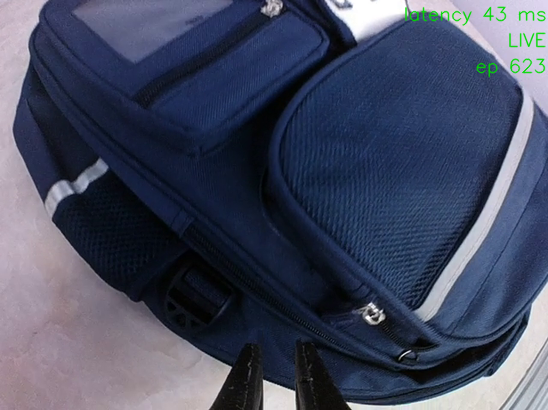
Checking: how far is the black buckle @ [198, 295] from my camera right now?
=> 14.7cm
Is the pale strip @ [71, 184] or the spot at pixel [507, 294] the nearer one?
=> the spot at pixel [507, 294]
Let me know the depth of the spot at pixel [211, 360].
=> 16.8cm
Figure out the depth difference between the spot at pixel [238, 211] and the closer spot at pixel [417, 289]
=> 2.5cm
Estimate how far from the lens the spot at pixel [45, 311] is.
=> 14.9cm
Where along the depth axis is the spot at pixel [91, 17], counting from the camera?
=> 13.6cm
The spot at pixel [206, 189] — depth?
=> 13.3cm
